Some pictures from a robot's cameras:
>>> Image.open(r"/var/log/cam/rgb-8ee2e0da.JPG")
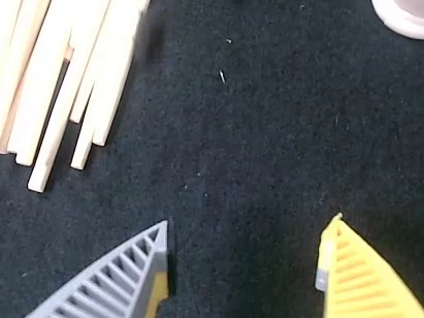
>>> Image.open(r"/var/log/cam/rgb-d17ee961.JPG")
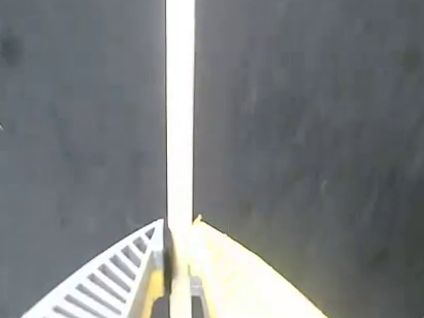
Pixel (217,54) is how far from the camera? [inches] Around 12.6 in
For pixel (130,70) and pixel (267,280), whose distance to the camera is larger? Pixel (130,70)
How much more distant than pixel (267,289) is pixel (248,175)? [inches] Around 7.9 in
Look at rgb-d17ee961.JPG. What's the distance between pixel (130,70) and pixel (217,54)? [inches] Around 2.4 in
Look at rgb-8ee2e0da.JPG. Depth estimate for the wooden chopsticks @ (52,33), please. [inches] Around 7.3 in
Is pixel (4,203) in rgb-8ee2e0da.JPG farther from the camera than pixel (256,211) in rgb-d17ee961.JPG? No
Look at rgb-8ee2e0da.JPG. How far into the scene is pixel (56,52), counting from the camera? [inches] Around 7.2 in
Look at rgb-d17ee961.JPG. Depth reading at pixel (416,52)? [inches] Around 12.2 in
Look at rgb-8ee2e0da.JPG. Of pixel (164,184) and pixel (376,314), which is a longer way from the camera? Pixel (164,184)
